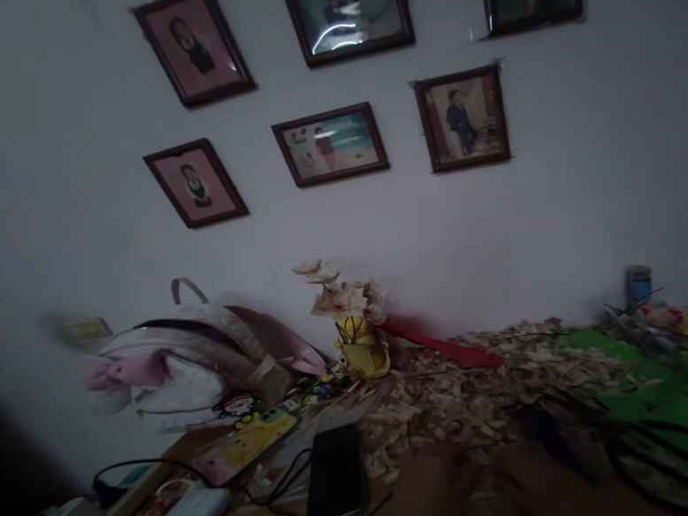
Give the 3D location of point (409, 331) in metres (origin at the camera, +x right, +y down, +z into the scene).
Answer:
(0.161, 0.241, 0.645)

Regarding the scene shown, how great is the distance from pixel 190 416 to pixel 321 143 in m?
0.722

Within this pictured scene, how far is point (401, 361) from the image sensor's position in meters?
0.613

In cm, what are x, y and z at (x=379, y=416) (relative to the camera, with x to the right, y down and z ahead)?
(5.6, 34.0, 41.4)

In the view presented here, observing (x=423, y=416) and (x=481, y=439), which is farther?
(x=423, y=416)

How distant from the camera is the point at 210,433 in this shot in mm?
527

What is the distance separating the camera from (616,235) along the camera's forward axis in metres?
0.498

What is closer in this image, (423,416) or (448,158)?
(423,416)

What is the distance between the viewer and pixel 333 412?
509mm

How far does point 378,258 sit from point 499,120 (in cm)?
43.1

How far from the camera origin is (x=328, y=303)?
418 mm

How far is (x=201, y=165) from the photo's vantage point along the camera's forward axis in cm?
69.0

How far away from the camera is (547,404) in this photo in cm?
35.5

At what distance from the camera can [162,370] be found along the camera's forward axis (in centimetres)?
49.3

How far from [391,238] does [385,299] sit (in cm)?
24.4

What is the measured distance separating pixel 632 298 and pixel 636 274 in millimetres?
83

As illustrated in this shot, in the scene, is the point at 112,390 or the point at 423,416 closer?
the point at 423,416

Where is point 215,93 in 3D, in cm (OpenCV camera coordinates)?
(-22.8, -40.8, 63.5)

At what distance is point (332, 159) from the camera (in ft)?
1.999

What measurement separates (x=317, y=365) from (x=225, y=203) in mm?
547

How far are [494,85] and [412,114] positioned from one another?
15.9cm
